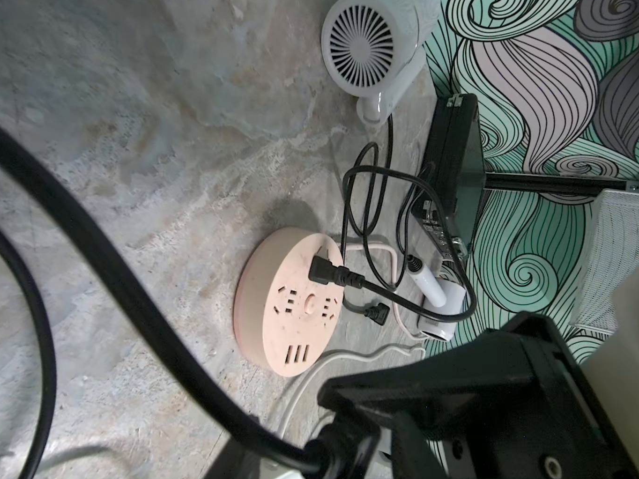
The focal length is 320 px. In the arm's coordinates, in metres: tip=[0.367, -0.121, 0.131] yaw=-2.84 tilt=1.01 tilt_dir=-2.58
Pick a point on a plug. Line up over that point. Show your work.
Plug: pixel (323, 459)
Going straight down, the gripper lands at: (123, 319)
Gap right in the image ~ -0.004 m
Gap up in the image ~ -0.007 m
Image right, in the arm's axes = (cos(yaw), sin(yaw)) = (cos(-2.84), sin(-2.84)) = (-0.955, -0.297)
Image up, in the arm's axes = (-sin(yaw), cos(yaw)) = (0.297, -0.955)
Move = gap right * image right + gap up * image up = -0.004 * (-0.955, -0.297) + (-0.007) * (0.297, -0.955) = (0.002, 0.008) m
Target = tip + move = (0.367, -0.121) + (0.002, 0.008) = (0.369, -0.113) m
Length of the move = sqrt(0.002**2 + 0.008**2) = 0.008 m
Lined up before the move (within 0.02 m)? 0.008 < 0.02, so yes
